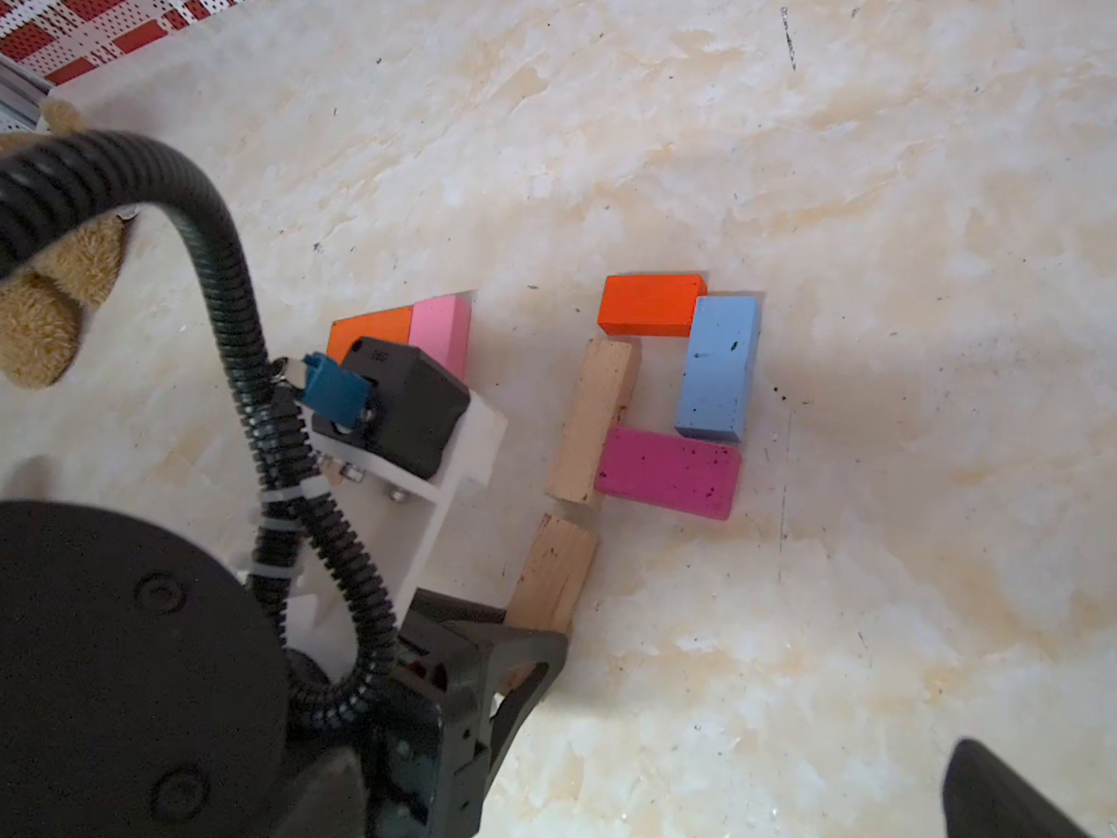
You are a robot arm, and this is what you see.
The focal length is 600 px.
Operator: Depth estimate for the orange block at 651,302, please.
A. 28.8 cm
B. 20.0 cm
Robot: A
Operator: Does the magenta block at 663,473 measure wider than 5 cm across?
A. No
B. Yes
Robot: A
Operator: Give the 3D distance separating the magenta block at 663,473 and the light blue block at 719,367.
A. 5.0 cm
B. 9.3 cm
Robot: A
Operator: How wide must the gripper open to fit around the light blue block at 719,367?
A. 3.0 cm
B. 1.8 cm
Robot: A
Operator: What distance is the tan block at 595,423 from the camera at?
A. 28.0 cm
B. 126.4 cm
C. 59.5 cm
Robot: A
